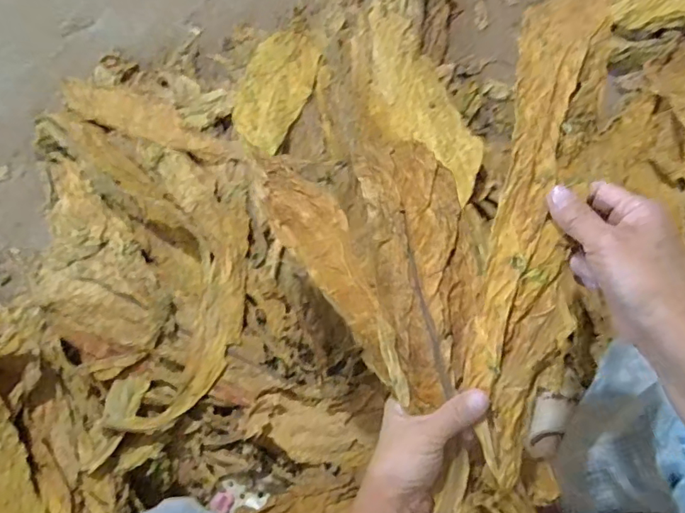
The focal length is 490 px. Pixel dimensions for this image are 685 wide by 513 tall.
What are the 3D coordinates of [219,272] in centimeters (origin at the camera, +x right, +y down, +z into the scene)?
(-16.0, 2.1, 64.0)

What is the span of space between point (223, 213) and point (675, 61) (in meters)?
0.72

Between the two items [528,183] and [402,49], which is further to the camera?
[402,49]

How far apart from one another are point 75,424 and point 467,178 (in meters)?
0.59

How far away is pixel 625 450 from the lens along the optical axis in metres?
0.44

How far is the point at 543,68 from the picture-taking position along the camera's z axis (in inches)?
14.58

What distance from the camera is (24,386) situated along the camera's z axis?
21.26 inches

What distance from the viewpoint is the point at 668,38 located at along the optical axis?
0.75 meters

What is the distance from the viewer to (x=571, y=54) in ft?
1.22

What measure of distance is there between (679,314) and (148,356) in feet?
1.84

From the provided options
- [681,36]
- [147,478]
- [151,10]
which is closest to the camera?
[147,478]

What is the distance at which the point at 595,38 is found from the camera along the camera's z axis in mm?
374

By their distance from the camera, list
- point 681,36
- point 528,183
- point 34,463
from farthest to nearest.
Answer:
point 681,36 → point 34,463 → point 528,183

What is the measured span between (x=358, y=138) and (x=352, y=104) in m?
0.06

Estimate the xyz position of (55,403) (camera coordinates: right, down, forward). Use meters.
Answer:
(-0.334, 0.171, 0.573)

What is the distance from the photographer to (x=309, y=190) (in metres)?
0.44

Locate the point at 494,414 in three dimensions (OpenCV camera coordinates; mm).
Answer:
(110, 114, 352)

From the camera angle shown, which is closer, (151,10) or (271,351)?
(271,351)

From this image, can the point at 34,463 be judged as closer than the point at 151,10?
Yes

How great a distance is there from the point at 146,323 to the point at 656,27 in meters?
0.87

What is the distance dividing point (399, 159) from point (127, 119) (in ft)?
1.55

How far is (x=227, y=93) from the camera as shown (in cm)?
79.4

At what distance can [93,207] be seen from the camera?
67.7 cm
